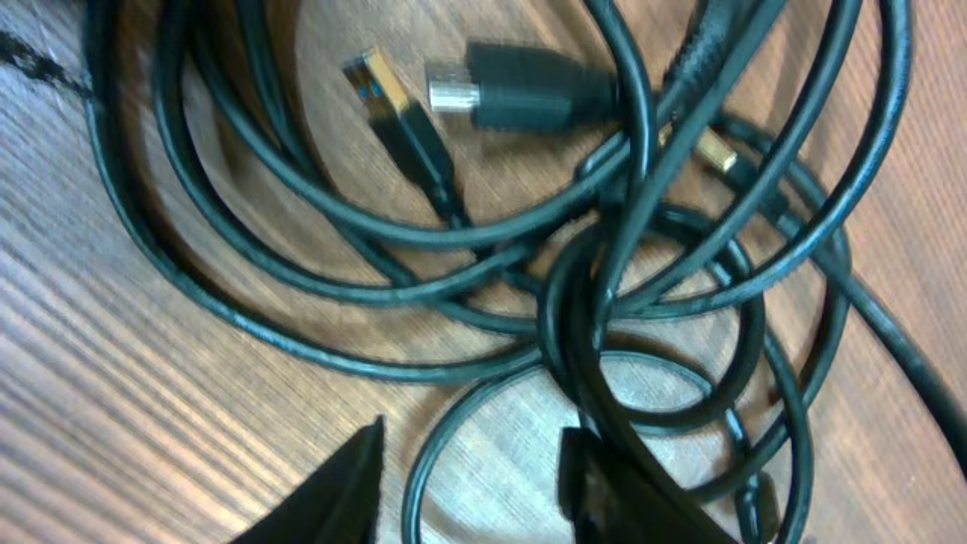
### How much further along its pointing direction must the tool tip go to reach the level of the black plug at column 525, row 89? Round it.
Approx. 4 centimetres.

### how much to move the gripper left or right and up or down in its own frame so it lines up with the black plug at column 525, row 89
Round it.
1 centimetre to the right and 6 centimetres up.

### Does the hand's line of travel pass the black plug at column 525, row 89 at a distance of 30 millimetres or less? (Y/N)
N.

